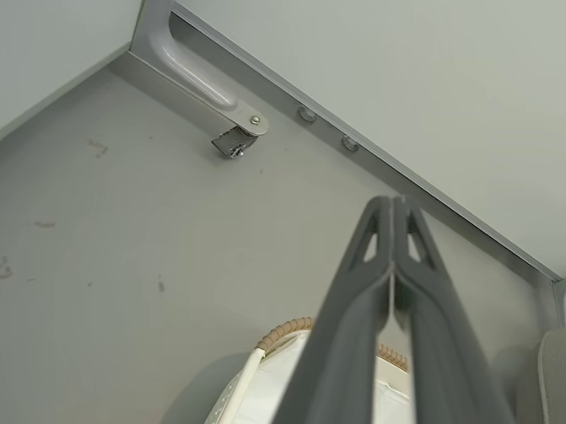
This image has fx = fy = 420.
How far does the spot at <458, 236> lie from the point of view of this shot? 84.0 cm
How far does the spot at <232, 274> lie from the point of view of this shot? 58.0 cm
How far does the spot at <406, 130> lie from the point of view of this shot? 68.3 cm
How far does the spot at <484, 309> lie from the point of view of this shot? 76.0 cm
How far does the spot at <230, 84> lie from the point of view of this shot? 75.3 cm
